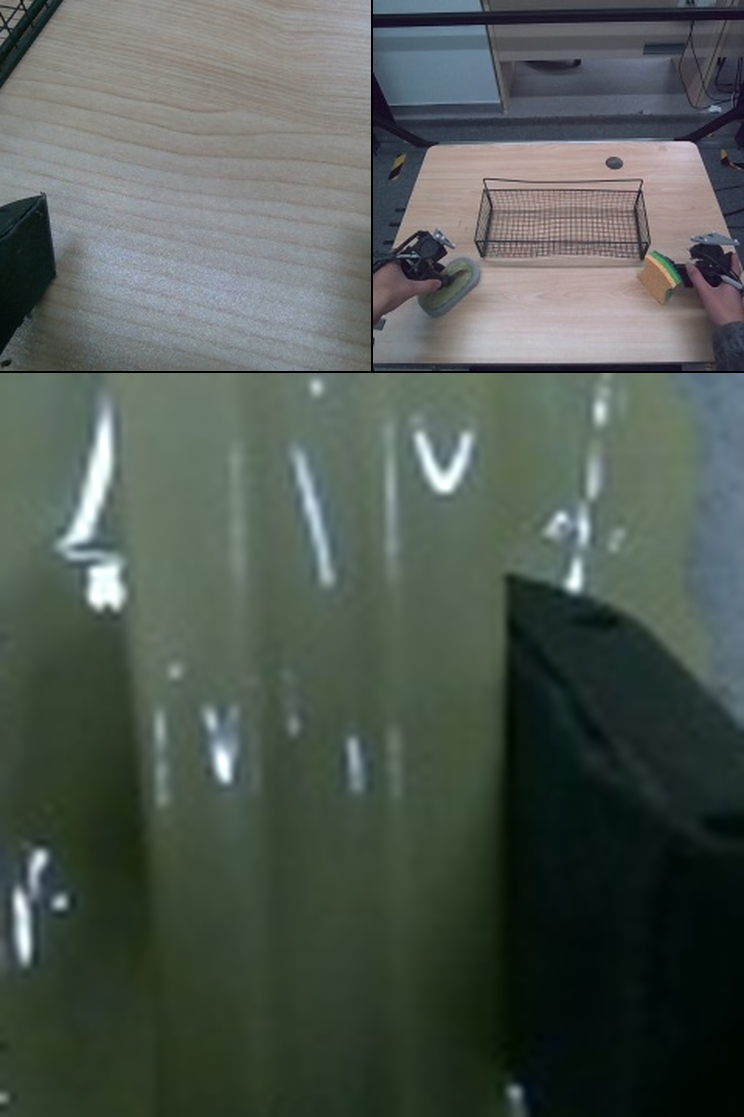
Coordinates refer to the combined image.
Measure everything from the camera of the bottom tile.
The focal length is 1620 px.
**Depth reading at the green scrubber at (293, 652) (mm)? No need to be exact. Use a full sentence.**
From where the picture was taken, the green scrubber at (293, 652) is about 87mm away.

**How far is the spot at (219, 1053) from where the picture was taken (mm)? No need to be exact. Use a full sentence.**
The estimated depth of the spot at (219, 1053) from the camera is 88mm.

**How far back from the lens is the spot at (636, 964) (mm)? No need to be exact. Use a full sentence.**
In camera coordinates, the spot at (636, 964) has a depth of 80mm.

